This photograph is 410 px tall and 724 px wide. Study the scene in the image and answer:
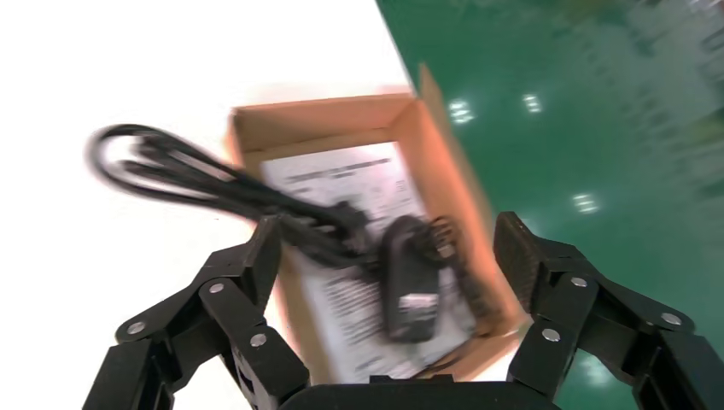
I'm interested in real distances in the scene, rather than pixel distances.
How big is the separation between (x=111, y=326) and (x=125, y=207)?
8.5cm

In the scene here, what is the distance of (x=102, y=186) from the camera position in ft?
0.895

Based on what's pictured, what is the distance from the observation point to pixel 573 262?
11.6cm

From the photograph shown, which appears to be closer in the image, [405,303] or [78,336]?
[78,336]

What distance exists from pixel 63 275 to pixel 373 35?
0.416m

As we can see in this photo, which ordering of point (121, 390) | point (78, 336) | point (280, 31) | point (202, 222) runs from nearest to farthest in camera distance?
point (121, 390), point (78, 336), point (202, 222), point (280, 31)

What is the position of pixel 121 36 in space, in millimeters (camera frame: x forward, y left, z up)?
(318, 210, 149)

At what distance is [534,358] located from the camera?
7.8cm

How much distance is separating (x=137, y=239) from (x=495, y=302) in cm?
30.9

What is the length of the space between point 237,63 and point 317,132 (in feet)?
0.362

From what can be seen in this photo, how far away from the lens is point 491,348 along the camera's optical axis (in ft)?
1.120

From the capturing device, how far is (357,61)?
0.450 m

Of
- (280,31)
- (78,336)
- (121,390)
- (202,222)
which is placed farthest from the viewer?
(280,31)

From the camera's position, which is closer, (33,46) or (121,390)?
(121,390)

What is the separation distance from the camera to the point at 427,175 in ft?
1.230

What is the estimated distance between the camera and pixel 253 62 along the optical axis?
1.234 feet

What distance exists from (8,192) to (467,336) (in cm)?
38.1

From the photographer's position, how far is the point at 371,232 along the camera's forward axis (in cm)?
34.5

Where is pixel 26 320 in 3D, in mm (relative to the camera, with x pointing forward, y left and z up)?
(227, 209, -69)

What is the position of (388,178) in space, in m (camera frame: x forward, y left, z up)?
(0.384, -0.025, 0.032)

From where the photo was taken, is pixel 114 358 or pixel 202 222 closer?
pixel 114 358

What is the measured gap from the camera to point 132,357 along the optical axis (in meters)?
0.081

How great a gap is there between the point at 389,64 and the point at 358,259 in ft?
0.921
